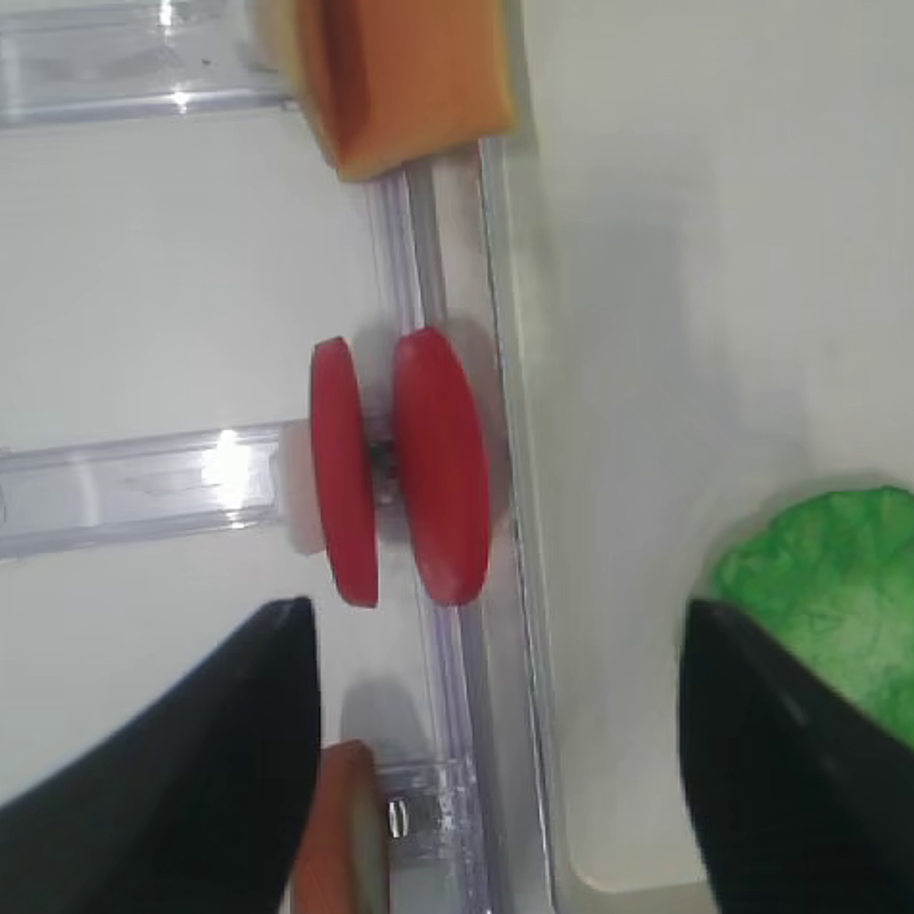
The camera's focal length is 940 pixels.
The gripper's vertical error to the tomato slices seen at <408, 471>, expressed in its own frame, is 0.050 metres down.
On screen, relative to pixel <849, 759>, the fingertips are higher.
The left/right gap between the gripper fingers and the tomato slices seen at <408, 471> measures 0.026 metres to the left.
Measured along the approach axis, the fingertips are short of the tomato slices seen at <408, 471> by 0.160 metres.
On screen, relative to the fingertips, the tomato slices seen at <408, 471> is higher.
